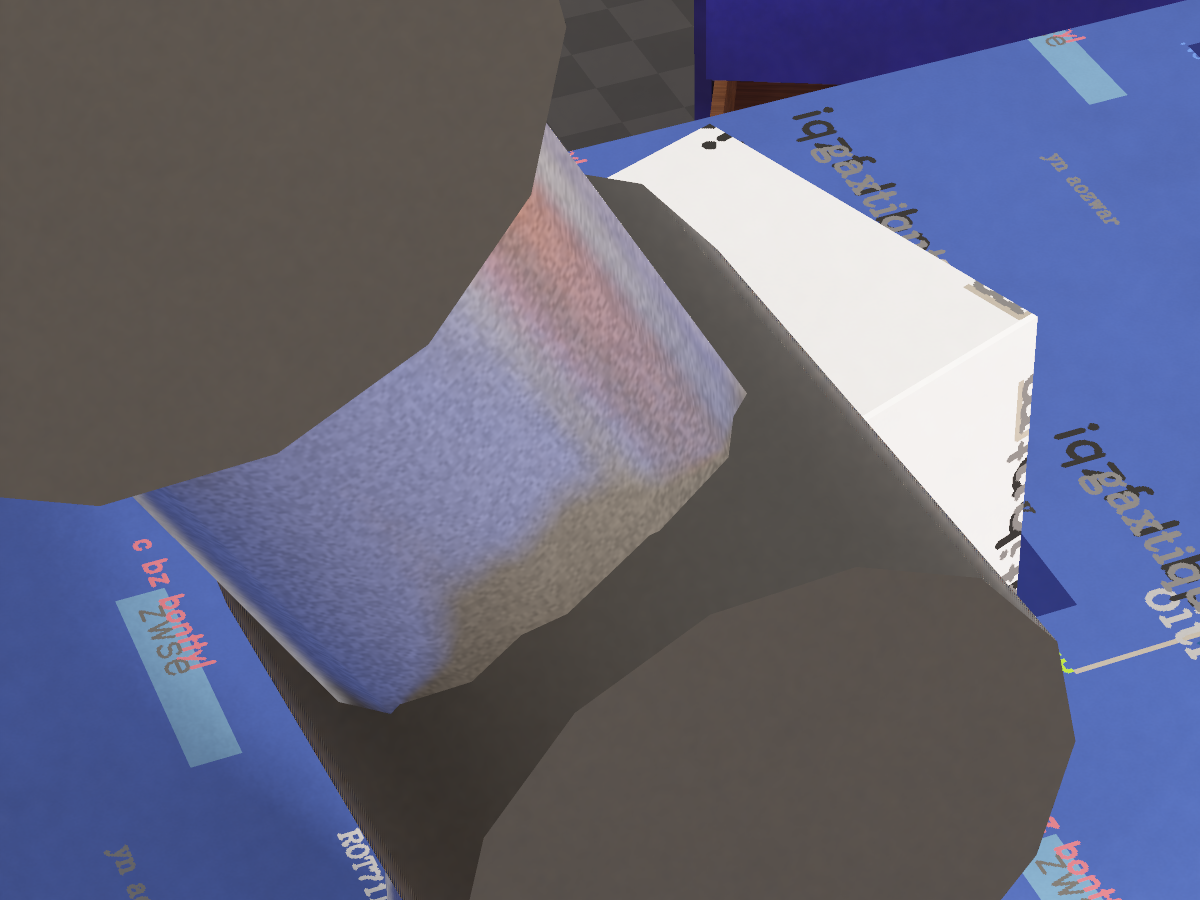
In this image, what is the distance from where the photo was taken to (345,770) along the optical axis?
0.531m

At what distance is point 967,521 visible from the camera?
2.252 feet

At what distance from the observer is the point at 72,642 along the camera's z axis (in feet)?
2.713

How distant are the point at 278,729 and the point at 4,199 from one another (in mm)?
421

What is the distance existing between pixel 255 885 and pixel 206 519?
0.992 ft

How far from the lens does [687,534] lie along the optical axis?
496 millimetres

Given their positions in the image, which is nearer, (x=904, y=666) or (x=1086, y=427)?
(x=904, y=666)

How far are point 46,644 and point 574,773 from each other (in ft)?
1.183

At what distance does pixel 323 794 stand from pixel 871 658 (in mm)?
304

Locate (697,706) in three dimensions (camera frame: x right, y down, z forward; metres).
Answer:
(0.014, 0.036, 0.493)

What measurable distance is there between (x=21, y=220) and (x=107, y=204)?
10 mm

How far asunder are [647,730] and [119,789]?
321mm

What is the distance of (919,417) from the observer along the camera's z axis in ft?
2.154

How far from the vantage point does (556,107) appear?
2632 millimetres

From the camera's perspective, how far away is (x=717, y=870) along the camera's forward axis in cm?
51.6

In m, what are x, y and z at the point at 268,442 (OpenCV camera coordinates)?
(-0.041, -0.001, 0.430)

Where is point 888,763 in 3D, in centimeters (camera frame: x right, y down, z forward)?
(4.3, 4.7, 51.9)

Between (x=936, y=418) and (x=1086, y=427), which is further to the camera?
(x=1086, y=427)

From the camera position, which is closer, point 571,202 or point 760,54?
point 571,202

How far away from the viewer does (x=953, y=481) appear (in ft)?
2.217

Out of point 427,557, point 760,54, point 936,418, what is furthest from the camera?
point 760,54

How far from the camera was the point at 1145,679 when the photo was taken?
0.810 meters

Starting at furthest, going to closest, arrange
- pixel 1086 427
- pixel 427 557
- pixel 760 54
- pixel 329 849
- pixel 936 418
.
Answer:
pixel 760 54
pixel 1086 427
pixel 329 849
pixel 936 418
pixel 427 557
